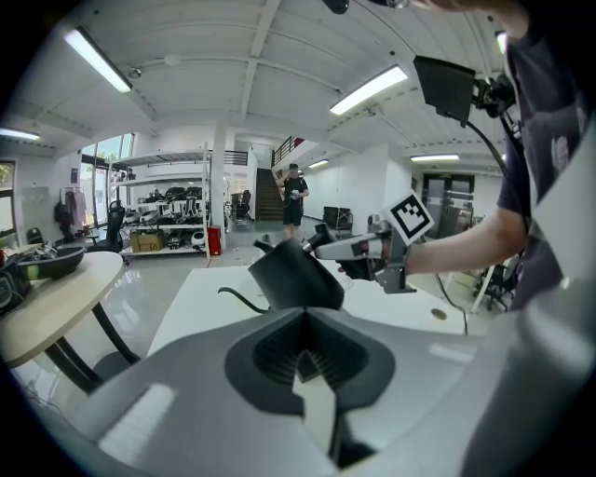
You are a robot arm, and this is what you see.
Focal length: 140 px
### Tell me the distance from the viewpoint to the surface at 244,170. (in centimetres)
approximately 711.5 centimetres

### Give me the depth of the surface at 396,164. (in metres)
approximately 3.099 metres

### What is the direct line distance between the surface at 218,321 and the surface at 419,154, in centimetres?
approximately 472.2 centimetres

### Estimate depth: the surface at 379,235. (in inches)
approximately 8.0 inches

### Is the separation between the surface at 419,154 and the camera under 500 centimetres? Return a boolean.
true

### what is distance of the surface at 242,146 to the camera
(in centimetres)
approximately 665.8 centimetres

